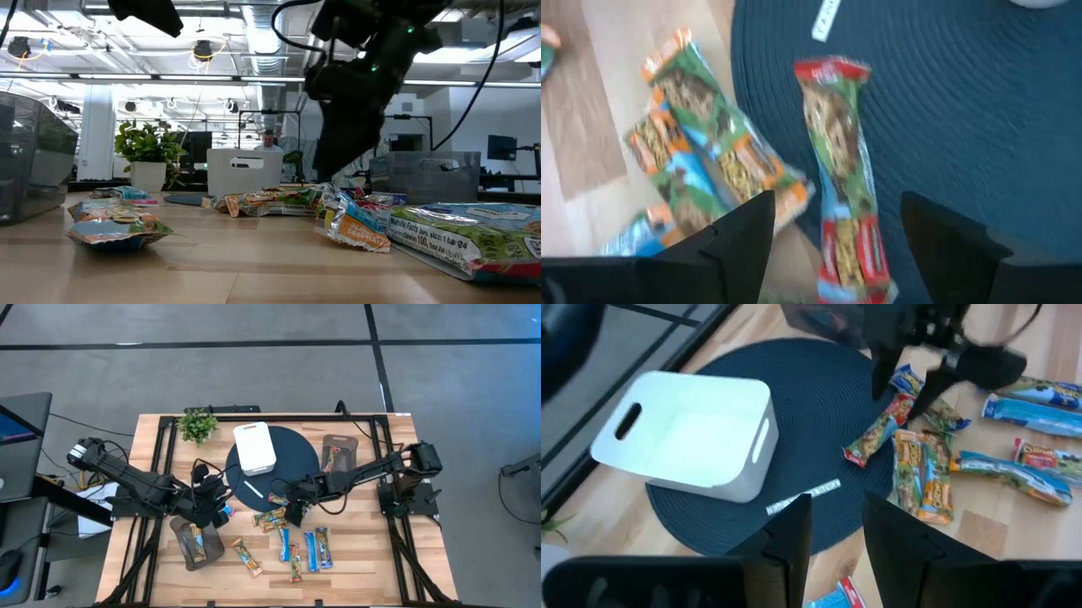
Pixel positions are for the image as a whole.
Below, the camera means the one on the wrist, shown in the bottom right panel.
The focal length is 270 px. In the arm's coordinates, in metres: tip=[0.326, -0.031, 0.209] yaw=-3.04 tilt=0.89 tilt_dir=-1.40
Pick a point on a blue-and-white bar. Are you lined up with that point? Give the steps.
Blue-and-white bar: pixel (837, 595)
Going straight down, the gripper lands at: (840, 578)
Offset right in the image: about -0.004 m
Offset up in the image: about -0.018 m
Image right, in the arm's axes = (cos(yaw), sin(yaw)) = (cos(-3.04), sin(-3.04)) = (-0.995, -0.101)
Image up, in the arm's axes = (-sin(yaw), cos(yaw)) = (0.101, -0.995)
Move = offset right * image right + offset up * image up = -0.004 * (-0.995, -0.101) + (-0.018) * (0.101, -0.995) = (0.002, 0.018) m
Goal = tip + move = (0.326, -0.031) + (0.002, 0.018) = (0.328, -0.013) m
Length of the move = sqrt(0.002^2 + 0.018^2) = 0.018 m
Lined up (within 0.02 m)? 0.018 < 0.02, so yes
